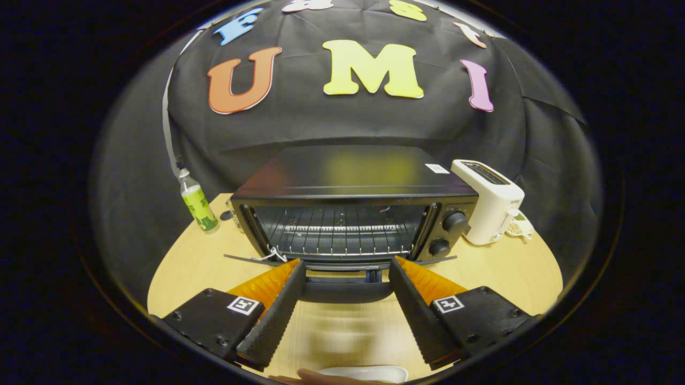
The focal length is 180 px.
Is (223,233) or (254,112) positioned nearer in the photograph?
(223,233)

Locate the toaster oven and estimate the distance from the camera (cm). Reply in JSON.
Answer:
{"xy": [353, 214], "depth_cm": 37.9}

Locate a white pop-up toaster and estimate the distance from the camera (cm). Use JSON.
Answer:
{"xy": [489, 203], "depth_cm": 26.4}

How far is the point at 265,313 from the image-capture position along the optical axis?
0.066 meters

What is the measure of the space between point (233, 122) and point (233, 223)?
399 millimetres

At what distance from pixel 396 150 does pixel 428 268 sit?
28.2 cm

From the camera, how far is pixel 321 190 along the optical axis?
0.647 feet

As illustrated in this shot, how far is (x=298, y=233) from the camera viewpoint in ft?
1.081

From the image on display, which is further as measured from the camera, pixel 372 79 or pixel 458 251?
pixel 372 79

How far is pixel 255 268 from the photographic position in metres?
0.297

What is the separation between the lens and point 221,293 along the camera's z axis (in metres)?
0.065

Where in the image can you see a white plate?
[370, 372]

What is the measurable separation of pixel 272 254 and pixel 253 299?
7.78 inches

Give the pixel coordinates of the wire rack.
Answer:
(336,235)

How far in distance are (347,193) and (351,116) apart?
43.3 cm

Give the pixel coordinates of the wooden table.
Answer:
(187, 268)

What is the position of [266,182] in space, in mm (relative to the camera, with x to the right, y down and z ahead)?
(-108, -27, 218)

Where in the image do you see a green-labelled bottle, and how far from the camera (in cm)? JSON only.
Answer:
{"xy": [197, 201], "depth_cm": 31.2}

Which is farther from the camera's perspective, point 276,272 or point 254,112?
point 254,112

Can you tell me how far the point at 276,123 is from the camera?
491mm

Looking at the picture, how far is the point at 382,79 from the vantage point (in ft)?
1.473

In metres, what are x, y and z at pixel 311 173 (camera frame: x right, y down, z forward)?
(-0.049, -0.042, 0.238)

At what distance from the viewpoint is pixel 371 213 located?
38.2 cm
